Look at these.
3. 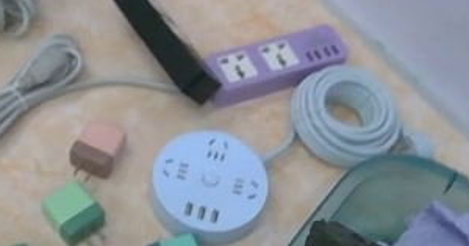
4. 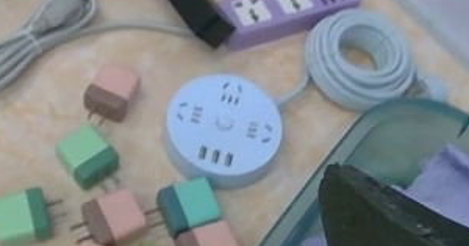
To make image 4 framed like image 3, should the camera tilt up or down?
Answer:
Up.
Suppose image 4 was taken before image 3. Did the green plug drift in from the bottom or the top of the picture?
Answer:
The top.
